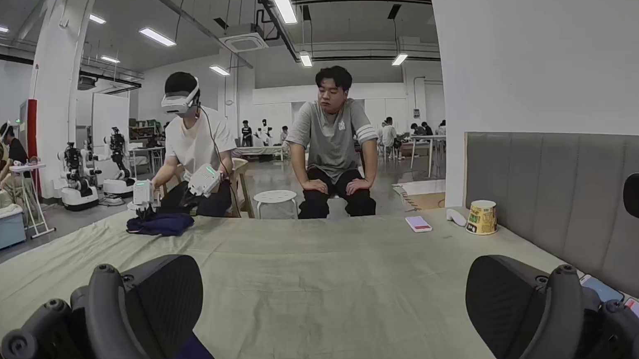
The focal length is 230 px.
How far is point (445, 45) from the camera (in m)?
1.396
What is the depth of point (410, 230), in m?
0.863
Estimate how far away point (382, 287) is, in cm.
51.8
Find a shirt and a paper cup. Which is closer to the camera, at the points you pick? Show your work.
Shirt: at (330, 134), depth ≈ 143.6 cm
Paper cup: at (481, 222), depth ≈ 73.5 cm
Compare the depths: 73.5 < 143.6
Closer: paper cup
